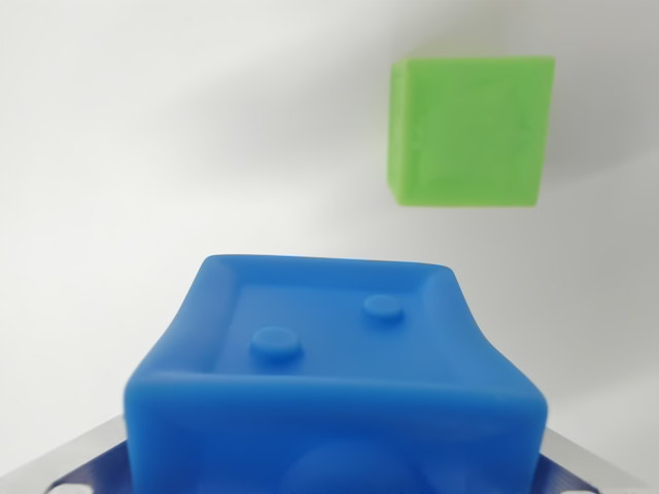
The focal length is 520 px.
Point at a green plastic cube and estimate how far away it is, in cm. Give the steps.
Pixel: (469, 132)
Endpoints: (471, 58), (471, 206)
Size in pixels = 206 - 58 = 148 px
Actual size ≈ 5.4 cm
Depth = focal length × actual size / size in pixels = 520 × 5.4 / 148 = 19.0 cm
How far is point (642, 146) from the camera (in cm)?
24.6
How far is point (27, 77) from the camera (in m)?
0.239
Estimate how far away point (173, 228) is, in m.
0.259
